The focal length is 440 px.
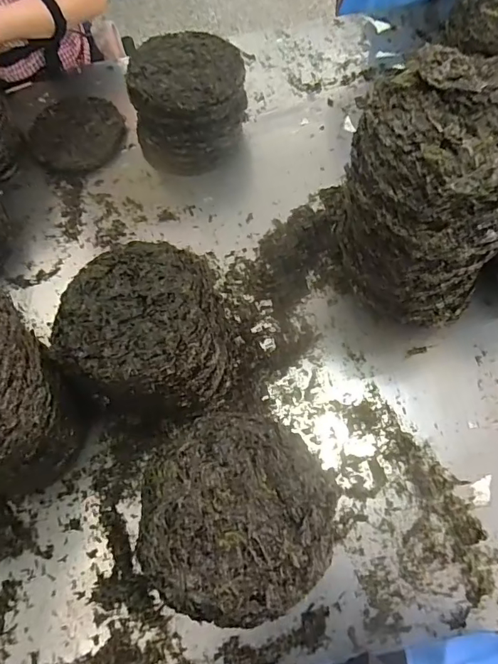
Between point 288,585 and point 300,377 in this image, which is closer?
point 288,585

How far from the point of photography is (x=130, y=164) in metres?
0.882

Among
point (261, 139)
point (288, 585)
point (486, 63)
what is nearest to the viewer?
point (288, 585)

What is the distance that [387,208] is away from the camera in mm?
476

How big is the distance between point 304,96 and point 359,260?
0.491 meters

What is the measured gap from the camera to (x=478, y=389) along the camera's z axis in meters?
0.668

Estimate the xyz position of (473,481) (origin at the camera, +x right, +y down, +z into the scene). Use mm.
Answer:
(315, 209, 619)

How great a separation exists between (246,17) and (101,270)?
2.278 m

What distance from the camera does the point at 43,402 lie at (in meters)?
0.519

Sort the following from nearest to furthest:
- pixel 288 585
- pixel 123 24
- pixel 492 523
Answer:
pixel 288 585, pixel 492 523, pixel 123 24

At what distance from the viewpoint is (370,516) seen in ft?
1.991

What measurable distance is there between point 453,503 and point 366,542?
132 millimetres

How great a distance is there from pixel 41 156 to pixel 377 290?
27.86 inches

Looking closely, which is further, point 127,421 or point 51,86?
point 51,86

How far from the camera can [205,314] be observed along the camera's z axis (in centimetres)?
53.2

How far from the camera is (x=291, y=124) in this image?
90.7 centimetres

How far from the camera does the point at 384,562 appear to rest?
58.5 centimetres

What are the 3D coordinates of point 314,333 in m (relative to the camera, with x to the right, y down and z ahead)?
(0.107, 0.003, 0.718)

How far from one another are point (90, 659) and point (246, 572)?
1.008 ft

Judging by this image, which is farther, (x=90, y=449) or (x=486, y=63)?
(x=90, y=449)

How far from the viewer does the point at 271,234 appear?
0.795 meters

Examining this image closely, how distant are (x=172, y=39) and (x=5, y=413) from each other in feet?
2.384

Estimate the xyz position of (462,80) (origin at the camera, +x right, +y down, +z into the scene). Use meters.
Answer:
(0.218, -0.256, 0.450)
